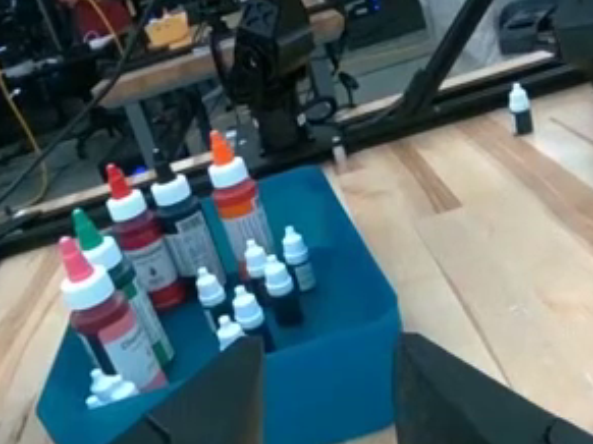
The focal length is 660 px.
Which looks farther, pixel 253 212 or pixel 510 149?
pixel 510 149

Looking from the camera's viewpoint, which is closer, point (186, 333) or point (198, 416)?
point (198, 416)

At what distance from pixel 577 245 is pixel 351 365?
0.21 metres

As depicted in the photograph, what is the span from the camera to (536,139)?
63.3 centimetres

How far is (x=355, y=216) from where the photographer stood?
590 millimetres

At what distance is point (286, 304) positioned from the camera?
0.44 meters

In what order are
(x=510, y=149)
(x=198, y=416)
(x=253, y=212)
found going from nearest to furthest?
(x=198, y=416)
(x=253, y=212)
(x=510, y=149)

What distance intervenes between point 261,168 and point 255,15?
0.16 m

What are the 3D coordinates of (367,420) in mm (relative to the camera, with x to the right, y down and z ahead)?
(36, 101, 332)

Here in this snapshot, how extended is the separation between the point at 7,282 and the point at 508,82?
1.976 feet

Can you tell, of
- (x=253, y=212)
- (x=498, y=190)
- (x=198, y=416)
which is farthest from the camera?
(x=498, y=190)

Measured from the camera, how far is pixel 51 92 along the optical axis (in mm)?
3542

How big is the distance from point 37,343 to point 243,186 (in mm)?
228

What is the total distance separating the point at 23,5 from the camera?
3.56m

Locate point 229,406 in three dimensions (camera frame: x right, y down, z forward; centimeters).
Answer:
(-0.8, 2.2, 7.7)

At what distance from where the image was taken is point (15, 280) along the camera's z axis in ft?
2.27

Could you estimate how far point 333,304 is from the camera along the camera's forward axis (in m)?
0.47

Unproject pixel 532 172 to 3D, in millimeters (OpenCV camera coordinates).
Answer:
(199, -42, 569)

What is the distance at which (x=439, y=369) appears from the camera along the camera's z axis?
8.9cm

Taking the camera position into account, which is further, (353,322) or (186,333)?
(186,333)

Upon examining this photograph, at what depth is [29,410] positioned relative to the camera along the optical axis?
1.474 feet

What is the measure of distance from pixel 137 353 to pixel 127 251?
0.377ft

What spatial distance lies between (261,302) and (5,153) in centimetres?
365.7
